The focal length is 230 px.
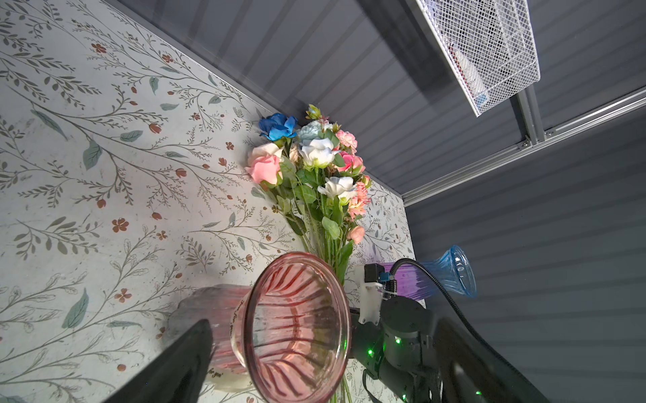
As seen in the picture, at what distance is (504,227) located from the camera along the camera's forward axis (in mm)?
717

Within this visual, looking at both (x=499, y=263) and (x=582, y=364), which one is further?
(x=499, y=263)

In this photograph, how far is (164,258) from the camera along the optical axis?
30.0 cm

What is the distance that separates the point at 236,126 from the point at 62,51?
0.238 m

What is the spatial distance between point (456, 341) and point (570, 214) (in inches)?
32.65

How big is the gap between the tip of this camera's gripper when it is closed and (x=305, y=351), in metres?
0.126

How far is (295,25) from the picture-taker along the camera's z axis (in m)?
0.442

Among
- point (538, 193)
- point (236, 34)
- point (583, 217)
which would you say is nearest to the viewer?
point (236, 34)

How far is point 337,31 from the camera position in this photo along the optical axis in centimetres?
45.2

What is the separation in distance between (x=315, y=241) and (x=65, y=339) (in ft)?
1.137

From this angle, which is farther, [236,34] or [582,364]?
[582,364]

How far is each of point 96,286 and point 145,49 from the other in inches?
14.19

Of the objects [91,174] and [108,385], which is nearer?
[108,385]

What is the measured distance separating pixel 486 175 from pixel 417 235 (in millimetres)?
313

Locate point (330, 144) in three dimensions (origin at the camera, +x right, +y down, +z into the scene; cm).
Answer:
(1.4, -10.5, 44.3)

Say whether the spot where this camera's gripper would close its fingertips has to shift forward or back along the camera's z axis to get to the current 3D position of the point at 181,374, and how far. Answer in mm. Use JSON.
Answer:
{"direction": "back", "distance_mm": 20}

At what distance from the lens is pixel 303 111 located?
2.006ft

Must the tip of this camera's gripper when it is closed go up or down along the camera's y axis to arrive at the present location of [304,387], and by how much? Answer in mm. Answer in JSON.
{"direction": "down", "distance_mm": 77}

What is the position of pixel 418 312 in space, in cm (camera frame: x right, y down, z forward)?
(12.1, 13.1, 28.7)

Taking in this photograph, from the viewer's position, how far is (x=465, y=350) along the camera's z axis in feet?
0.246

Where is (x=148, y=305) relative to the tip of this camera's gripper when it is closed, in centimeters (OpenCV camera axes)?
(-21.0, 6.6, 17.9)

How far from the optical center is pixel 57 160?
0.857 ft

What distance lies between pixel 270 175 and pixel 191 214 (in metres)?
0.140

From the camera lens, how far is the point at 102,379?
22.8 cm

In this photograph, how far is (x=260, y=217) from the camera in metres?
0.426

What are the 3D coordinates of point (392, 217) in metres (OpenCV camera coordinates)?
(0.252, 0.053, 0.819)

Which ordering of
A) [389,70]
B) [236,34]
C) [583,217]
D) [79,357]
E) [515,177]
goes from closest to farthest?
[79,357] < [236,34] < [389,70] < [583,217] < [515,177]
